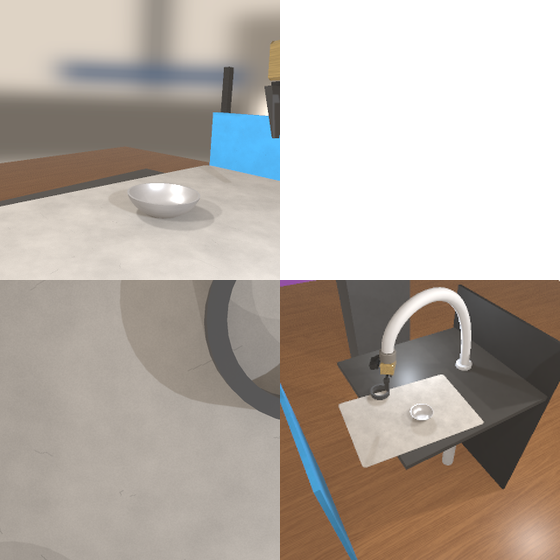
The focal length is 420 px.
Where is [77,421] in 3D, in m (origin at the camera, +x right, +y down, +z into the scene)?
(-0.032, 0.001, 0.220)

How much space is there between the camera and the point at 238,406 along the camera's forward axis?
0.210m

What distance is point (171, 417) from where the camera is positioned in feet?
0.703

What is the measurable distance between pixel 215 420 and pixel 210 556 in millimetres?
77

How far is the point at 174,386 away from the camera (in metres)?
0.211

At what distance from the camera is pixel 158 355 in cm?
20.9

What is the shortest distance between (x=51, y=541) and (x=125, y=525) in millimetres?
42

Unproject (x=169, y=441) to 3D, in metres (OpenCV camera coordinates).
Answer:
(0.015, 0.011, 0.217)

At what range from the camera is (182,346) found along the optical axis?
0.679 feet

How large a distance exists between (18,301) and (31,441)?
71mm

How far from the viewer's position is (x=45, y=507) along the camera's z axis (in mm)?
231

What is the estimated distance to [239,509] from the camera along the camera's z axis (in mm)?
220

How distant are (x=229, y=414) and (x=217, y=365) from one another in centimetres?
3.7

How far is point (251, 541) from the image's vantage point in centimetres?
22.3

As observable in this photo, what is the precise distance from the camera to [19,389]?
0.220m

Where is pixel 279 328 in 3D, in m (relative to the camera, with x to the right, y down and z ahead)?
(0.068, -0.045, 0.200)
